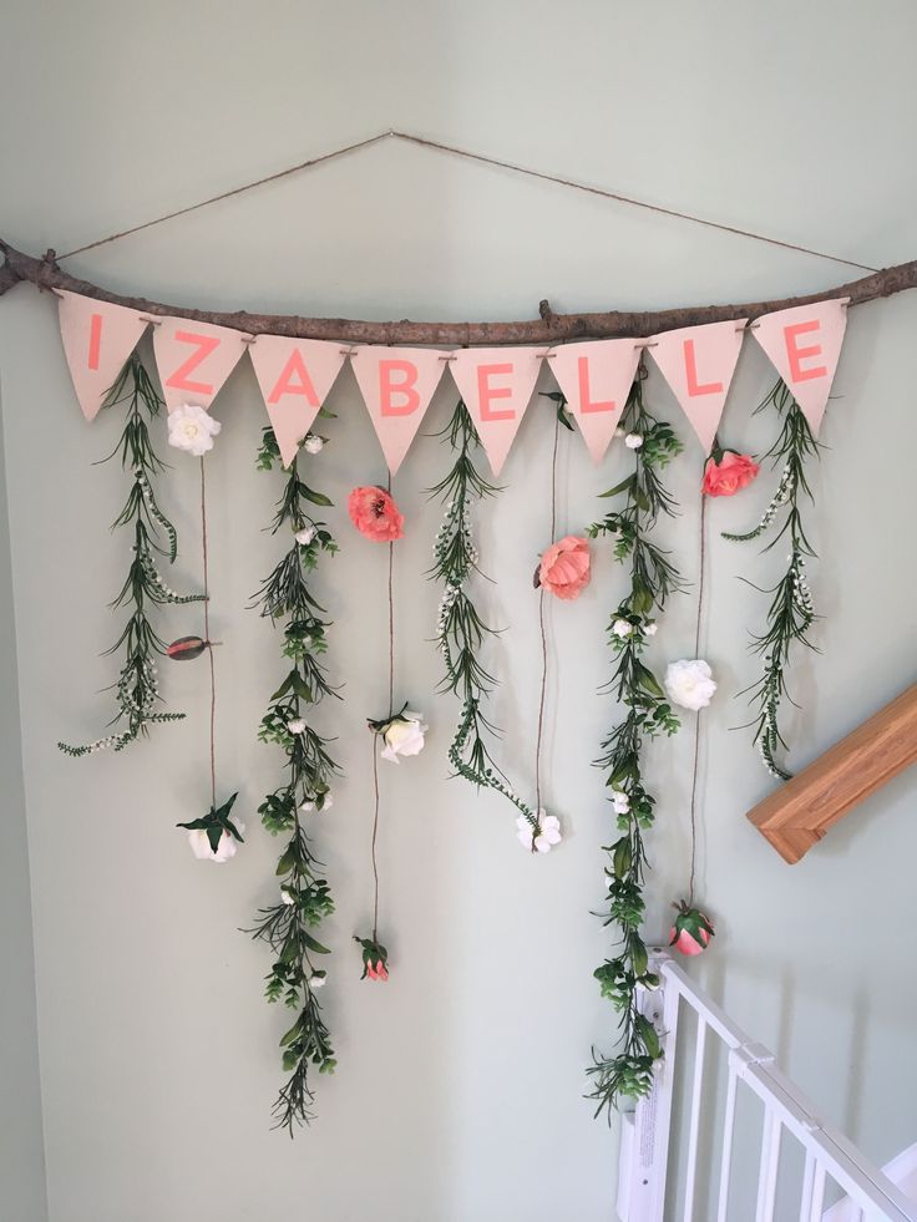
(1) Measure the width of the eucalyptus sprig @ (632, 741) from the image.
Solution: 0.09 m
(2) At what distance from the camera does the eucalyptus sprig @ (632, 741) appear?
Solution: 1.29 m
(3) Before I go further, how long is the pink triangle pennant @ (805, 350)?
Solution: 0.16 m
